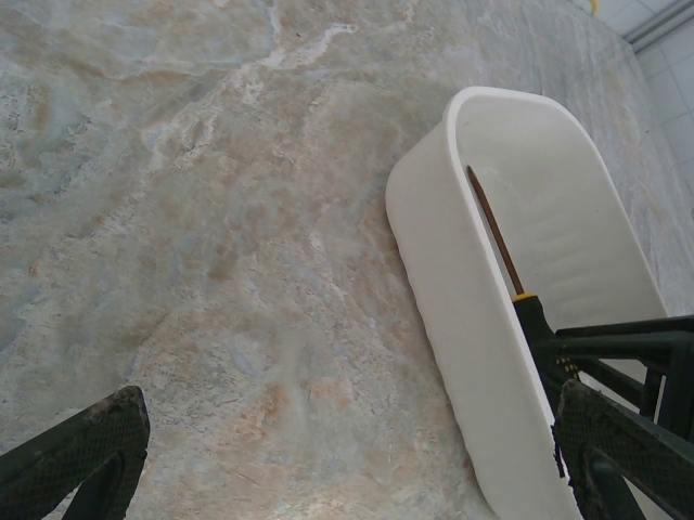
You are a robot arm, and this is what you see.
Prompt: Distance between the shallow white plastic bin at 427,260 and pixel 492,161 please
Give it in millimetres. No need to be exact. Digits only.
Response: 137

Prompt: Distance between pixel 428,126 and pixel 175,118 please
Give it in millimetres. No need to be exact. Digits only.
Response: 175

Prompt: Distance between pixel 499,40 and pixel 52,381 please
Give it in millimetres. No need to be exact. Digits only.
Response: 441

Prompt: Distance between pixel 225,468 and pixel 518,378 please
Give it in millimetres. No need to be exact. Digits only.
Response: 123

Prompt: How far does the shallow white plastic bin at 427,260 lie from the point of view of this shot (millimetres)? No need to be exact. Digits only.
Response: 214

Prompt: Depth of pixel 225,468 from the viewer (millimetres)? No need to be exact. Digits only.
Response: 159

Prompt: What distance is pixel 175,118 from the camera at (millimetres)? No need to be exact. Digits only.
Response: 190

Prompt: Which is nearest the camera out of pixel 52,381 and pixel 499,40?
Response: pixel 52,381

